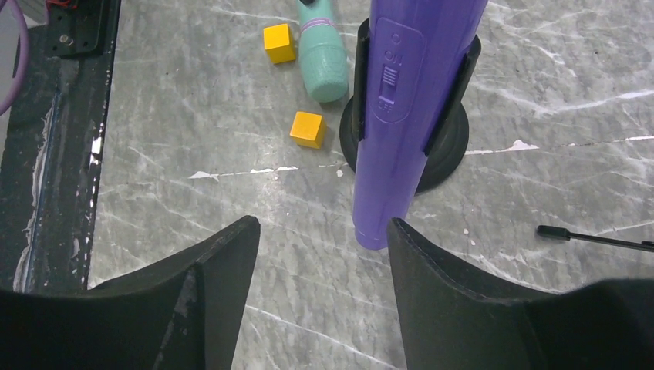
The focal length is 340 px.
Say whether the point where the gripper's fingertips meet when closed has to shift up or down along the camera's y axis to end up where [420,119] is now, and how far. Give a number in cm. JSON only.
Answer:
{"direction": "up", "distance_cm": 4.2}

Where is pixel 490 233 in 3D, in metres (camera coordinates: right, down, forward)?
(0.133, 0.043, 0.282)

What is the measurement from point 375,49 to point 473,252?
8.92 inches

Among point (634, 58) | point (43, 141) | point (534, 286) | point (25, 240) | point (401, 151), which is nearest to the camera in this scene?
point (401, 151)

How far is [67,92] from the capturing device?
14.91 inches

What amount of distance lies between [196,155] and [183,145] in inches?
0.77

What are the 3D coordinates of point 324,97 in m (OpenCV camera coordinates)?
(-0.008, -0.079, 0.308)

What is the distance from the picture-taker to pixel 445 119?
0.402ft

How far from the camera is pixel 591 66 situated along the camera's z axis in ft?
0.983

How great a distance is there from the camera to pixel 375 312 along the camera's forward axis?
0.282 m

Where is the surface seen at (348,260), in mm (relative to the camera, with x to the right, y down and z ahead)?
(13, 68, 295)

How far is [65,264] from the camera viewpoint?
33.3cm

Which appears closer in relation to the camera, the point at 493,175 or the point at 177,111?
the point at 493,175

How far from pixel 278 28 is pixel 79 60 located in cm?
25.1

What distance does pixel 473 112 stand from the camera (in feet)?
1.007

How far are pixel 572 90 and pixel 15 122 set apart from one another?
58.4 centimetres

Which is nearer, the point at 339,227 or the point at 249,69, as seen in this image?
the point at 339,227

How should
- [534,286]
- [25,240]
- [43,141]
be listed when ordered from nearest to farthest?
1. [534,286]
2. [25,240]
3. [43,141]

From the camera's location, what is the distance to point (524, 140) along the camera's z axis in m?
0.294

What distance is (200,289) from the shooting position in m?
0.089

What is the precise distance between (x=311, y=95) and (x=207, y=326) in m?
0.245

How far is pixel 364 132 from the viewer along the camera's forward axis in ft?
0.455

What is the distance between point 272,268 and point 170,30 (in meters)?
0.295

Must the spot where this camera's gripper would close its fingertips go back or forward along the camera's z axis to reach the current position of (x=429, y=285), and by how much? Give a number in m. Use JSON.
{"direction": "back", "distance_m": 0.063}

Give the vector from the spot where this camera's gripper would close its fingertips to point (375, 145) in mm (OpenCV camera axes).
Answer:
(23, -34, -12)

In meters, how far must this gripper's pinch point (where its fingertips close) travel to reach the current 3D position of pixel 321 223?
0.157
